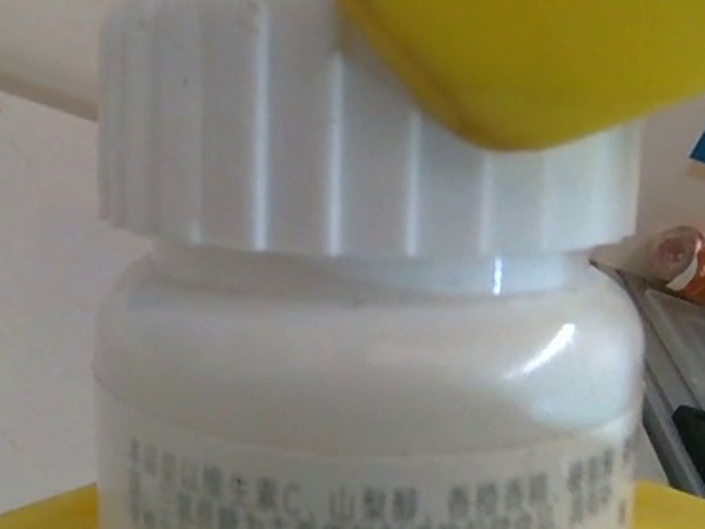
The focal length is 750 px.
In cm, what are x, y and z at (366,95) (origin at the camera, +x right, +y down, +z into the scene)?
(0.1, -1.0, 4.5)

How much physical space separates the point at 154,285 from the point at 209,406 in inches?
0.43

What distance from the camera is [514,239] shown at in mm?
51

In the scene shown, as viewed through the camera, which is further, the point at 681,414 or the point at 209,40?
the point at 681,414

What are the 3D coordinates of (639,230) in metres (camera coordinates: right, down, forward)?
(0.266, -0.032, 0.695)

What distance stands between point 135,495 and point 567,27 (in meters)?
0.04

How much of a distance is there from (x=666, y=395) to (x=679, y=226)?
21.2 cm

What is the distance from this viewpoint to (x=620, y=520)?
0.06 meters

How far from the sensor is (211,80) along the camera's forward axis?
0.151ft

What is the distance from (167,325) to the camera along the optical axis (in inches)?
2.08

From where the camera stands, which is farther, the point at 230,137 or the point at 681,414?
the point at 681,414

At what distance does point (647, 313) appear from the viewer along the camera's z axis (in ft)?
2.13

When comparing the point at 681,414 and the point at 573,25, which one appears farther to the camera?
the point at 681,414

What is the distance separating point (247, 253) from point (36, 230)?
43.4cm

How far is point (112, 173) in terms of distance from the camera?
56 millimetres

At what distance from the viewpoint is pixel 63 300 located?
401 millimetres

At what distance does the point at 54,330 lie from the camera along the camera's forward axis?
37.9 cm

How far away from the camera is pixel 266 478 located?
50 millimetres

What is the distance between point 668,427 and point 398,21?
1.736 ft

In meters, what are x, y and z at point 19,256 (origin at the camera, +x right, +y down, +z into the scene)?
(-0.189, -0.005, 0.419)

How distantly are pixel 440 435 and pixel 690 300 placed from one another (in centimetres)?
69.6
